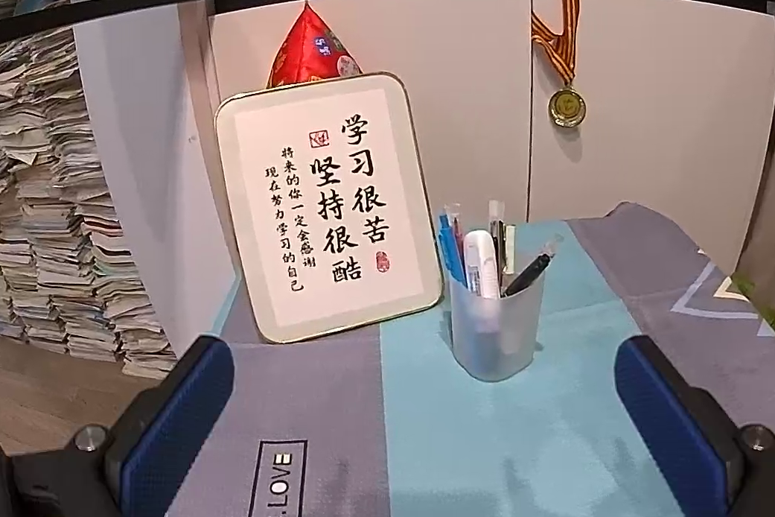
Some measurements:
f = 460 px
**If the robot exchanged the positions of the medal and the red hanging pouch, would the medal appear on the left or right of the red hanging pouch?**
left

**Someone named the side of the red hanging pouch that the medal is on and got it wrong. Which side did they name, right or left?**
left

